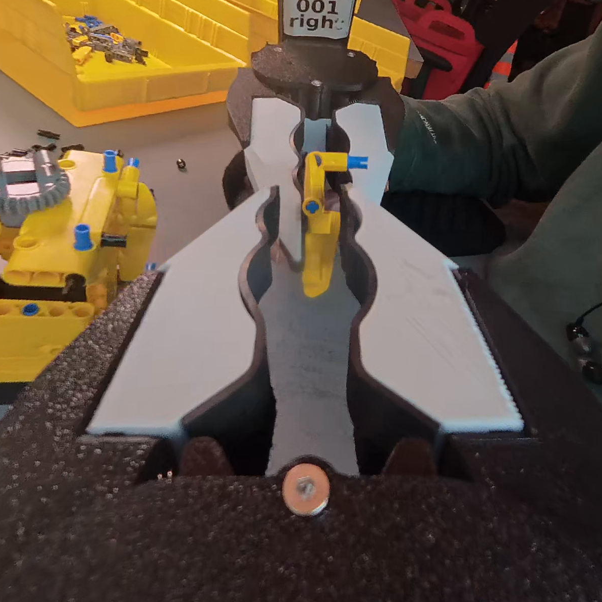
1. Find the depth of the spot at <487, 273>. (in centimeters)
36.1
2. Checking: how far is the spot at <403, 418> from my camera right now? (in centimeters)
7.1
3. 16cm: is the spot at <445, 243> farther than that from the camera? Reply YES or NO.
YES
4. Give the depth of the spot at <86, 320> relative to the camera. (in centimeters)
15.1
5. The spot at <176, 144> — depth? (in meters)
0.375
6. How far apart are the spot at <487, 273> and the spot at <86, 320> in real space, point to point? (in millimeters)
325
